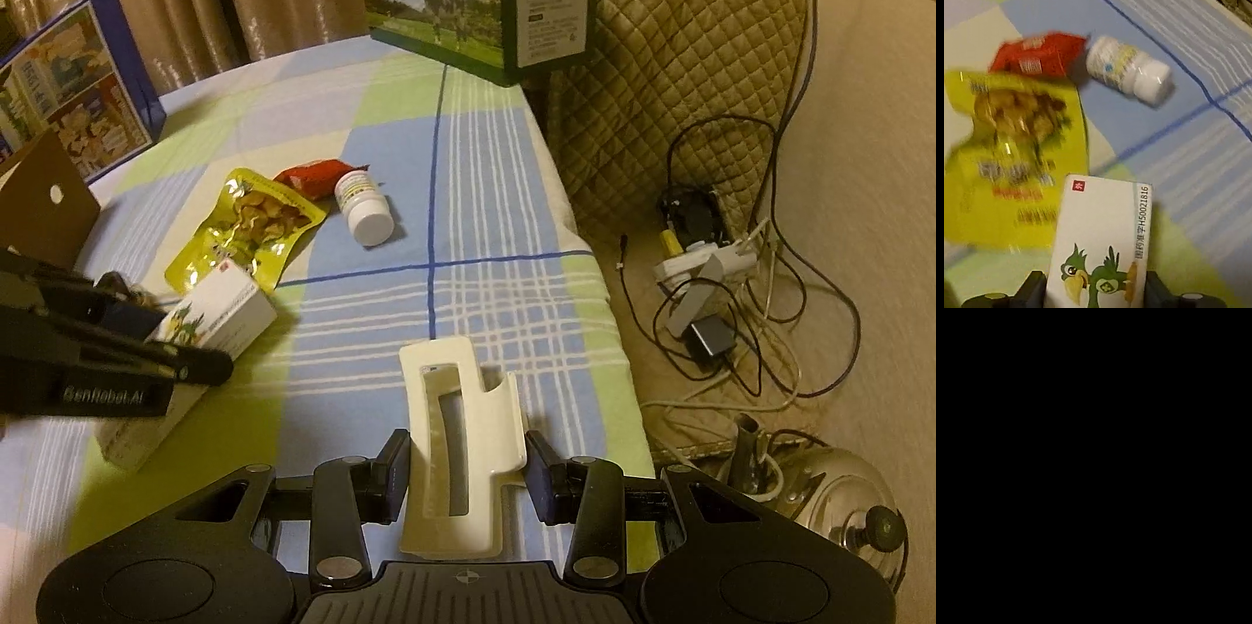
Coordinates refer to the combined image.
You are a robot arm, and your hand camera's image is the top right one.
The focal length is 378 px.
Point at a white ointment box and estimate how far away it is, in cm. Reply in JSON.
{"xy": [1102, 267], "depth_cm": 13.5}
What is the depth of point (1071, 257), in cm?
13.7
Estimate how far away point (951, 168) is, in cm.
17.9
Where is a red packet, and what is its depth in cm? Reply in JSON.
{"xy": [1036, 55], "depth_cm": 20.9}
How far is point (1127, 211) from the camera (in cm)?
14.6
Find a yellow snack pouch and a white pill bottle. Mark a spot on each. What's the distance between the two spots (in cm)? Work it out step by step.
Yellow snack pouch: at (1014, 151), depth ≈ 18.5 cm
White pill bottle: at (1130, 72), depth ≈ 20.6 cm
Offset across the image ≈ 7.6 cm
Depth offset = 20.6 - 18.5 = 2.1 cm
Total distance = √(offset across the image² + depth offset²) = √(7.6² + 2.1²) = 7.9 cm
